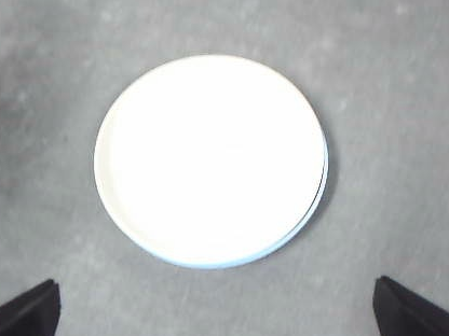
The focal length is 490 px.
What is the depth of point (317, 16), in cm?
53.0
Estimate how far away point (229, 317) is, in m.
0.394
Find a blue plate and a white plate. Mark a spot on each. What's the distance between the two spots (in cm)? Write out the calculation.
Blue plate: pixel (318, 189), depth ≈ 41.2 cm
White plate: pixel (211, 157), depth ≈ 46.1 cm
Gap across the image ≈ 9.6 cm
Depth gap = 46.1 - 41.2 = 4.9 cm
Straight-line distance = sqrt(gap across the image^2 + depth gap^2) = sqrt(9.6^2 + 4.9^2) = 10.8 cm
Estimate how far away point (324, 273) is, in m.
0.401
